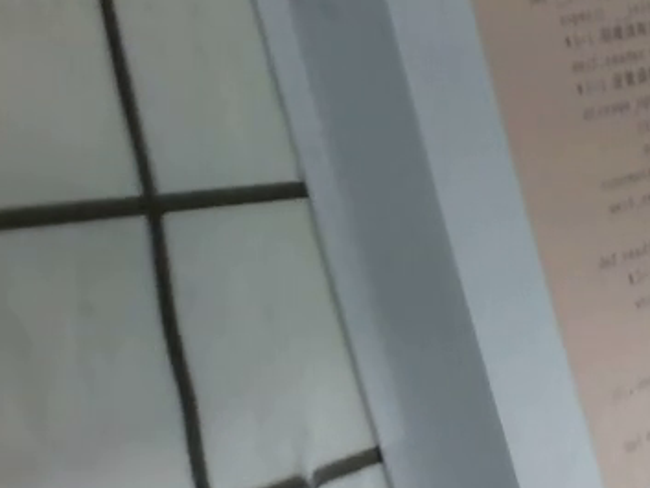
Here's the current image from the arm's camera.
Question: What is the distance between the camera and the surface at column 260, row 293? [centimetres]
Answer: 17.9 centimetres

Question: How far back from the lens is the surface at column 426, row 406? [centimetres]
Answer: 19.8 centimetres

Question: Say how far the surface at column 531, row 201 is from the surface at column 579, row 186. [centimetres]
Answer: 1.8 centimetres

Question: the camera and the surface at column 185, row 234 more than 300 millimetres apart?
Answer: no

